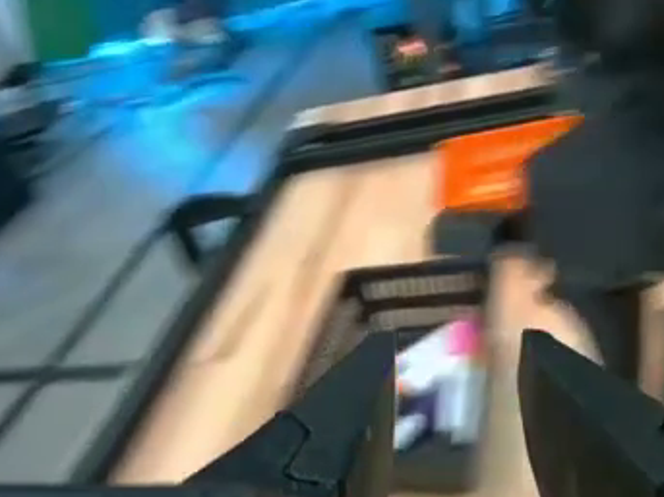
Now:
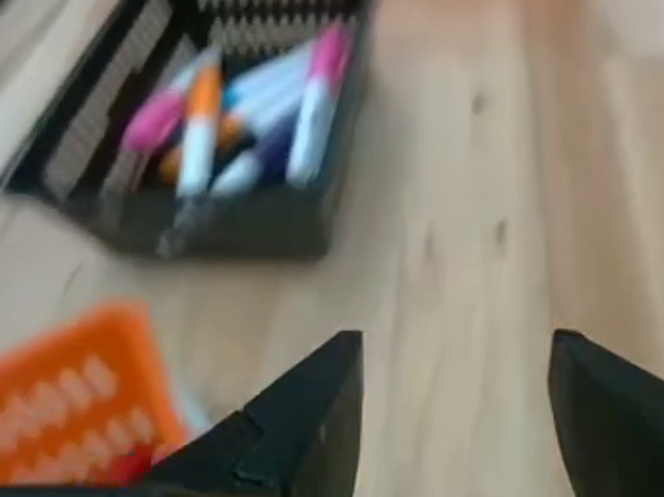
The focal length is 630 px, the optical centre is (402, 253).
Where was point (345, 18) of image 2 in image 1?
[471, 306]
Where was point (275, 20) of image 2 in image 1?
[423, 309]
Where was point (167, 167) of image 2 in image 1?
hidden
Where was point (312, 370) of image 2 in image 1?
on the gripper
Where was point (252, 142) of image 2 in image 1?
[416, 400]
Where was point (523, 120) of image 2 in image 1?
hidden
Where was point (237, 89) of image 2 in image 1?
[399, 361]
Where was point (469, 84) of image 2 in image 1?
hidden
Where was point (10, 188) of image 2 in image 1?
hidden
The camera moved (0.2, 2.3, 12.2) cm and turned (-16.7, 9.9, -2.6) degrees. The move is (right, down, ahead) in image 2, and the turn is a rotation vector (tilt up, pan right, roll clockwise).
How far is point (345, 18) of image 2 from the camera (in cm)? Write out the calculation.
Match in image 1: (471, 306)
Lens distortion: small
With the camera's turn undone = (471, 306) rotated by (16.7, -9.9, 2.6) degrees = (363, 121)
Parallax in y = 121 − 18 = 103 px
Pixels from centre = 121 − 253 = -132 px
Depth = (focal length × move down − pixels from centre × move ahead) / parallax = (630 × 2.3 − (-132) × 12.2) / 103 = (1449 − (-1610.4)) / 103 = 3059.4 / 103 = 29.7 cm
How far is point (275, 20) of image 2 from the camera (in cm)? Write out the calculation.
Match in image 1: (423, 309)
Lens distortion: small
With the camera's turn undone = (423, 309) rotated by (16.7, -9.9, 2.6) degrees = (314, 121)
Parallax in y = 121 − 20 = 101 px
Pixels from centre = 121 − 253 = -132 px
Depth = (focal length × move down − pixels from centre × move ahead) / parallax = (630 × 2.3 − (-132) × 12.2) / 101 = (1449 − (-1610.4)) / 101 = 3059.4 / 101 = 30.3 cm
